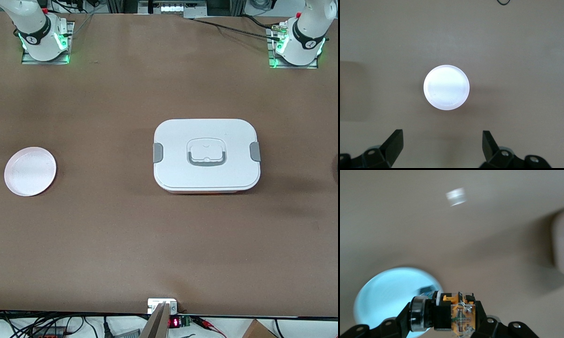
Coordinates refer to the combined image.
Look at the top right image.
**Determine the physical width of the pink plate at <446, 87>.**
Best guess: 18.5 centimeters.

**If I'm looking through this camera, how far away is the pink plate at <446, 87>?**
Looks like 55.2 centimeters.

